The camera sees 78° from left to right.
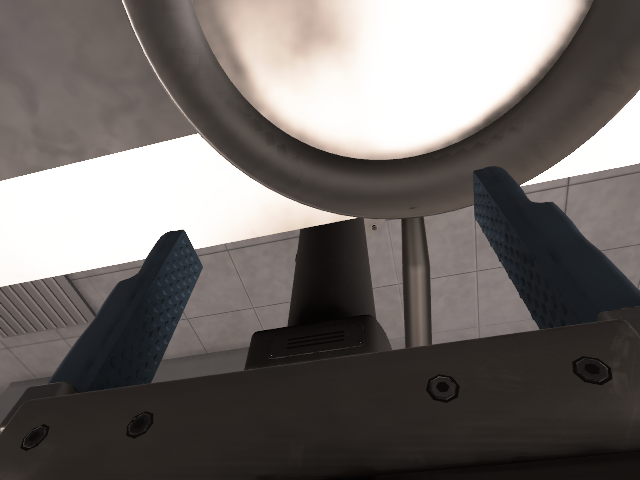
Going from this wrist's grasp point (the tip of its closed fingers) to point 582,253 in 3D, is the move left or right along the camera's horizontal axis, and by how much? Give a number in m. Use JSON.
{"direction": "right", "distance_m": 0.059}

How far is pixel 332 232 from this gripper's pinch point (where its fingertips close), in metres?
0.723

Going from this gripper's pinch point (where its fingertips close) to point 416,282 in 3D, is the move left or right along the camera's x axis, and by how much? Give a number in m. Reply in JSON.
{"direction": "right", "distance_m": 0.063}

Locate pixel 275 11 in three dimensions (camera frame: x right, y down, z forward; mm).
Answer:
(-28, -144, 250)

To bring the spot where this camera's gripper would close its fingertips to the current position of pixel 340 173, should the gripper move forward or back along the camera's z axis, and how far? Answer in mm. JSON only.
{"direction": "forward", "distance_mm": 130}

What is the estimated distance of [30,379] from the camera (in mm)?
1957

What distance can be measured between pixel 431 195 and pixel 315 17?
0.136 meters

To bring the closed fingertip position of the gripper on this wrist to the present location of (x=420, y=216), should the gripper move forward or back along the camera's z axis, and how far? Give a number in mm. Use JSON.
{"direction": "forward", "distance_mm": 99}

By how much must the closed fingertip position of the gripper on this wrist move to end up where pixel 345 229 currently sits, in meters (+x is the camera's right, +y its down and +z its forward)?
(0.055, -0.017, 0.742)

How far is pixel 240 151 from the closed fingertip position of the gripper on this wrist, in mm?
116

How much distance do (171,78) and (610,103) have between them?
0.242 meters

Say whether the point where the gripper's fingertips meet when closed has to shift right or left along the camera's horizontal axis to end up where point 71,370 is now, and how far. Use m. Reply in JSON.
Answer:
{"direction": "left", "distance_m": 0.066}

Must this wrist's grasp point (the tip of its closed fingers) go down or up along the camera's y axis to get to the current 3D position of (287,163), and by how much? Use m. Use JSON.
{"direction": "up", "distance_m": 0.045}

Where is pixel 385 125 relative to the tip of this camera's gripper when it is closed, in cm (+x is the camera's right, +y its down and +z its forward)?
(4.5, -7.6, 13.4)

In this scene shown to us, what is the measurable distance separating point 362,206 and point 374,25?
11.5 centimetres

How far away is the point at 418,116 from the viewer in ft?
0.931

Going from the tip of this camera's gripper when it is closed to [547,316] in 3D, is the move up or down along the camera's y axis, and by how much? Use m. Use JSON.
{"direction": "down", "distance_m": 0.025}

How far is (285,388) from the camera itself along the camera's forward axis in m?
0.066

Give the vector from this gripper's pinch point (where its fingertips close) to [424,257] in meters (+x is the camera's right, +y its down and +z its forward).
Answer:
(0.067, 0.018, 0.108)

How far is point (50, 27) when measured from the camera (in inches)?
10.23
